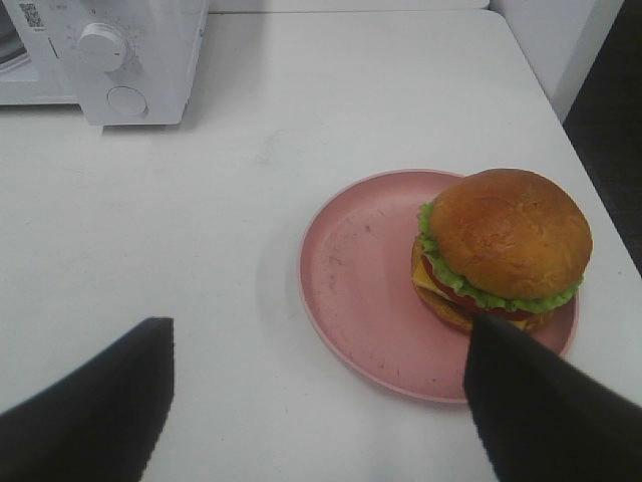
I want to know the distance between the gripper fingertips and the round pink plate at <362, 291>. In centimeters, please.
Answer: 27.4
